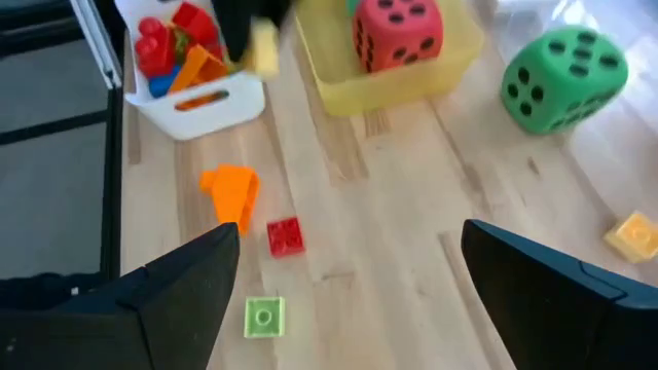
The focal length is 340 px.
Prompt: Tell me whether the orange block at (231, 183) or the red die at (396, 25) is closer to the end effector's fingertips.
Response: orange block

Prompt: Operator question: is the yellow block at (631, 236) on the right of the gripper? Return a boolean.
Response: true

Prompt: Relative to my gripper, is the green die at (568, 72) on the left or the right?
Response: right

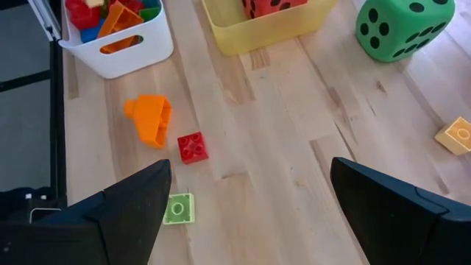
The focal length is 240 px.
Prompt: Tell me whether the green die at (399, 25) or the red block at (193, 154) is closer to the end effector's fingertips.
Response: red block

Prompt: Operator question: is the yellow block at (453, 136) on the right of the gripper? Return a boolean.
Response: true

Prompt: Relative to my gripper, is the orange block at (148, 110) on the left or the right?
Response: left

